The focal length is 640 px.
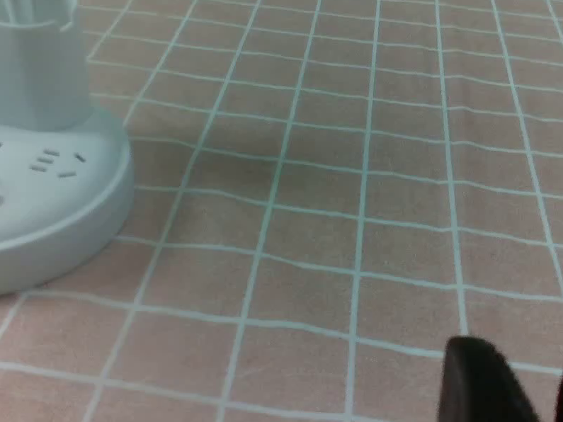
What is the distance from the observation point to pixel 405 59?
468mm

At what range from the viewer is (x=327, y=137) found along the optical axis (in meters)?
0.39

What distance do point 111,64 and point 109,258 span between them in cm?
18.4

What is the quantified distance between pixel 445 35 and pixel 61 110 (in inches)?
12.22

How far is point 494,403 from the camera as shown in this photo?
8.6 cm

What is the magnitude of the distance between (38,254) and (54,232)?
1.2cm

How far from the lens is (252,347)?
27.0 centimetres

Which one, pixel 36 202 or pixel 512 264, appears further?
pixel 512 264

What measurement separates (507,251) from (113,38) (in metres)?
0.31

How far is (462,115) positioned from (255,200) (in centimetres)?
16.1

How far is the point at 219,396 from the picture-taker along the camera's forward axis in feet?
0.83

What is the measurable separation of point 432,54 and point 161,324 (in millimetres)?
307

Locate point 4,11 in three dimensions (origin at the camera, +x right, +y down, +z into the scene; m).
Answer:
(-0.134, -0.097, 0.317)

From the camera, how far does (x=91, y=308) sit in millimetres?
280

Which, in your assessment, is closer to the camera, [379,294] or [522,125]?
[379,294]

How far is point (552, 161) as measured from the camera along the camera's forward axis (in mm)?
382

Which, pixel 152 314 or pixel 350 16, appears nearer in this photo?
pixel 152 314

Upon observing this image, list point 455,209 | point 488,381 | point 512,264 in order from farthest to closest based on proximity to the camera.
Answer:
point 455,209
point 512,264
point 488,381

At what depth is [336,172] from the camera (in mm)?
363

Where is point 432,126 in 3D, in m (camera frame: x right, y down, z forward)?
(0.095, -0.053, 0.404)

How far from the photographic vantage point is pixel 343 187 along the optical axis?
1.158 ft

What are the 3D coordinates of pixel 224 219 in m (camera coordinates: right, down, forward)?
(-0.029, 0.005, 0.328)

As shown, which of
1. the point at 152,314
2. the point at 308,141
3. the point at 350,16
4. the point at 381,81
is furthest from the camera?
the point at 350,16
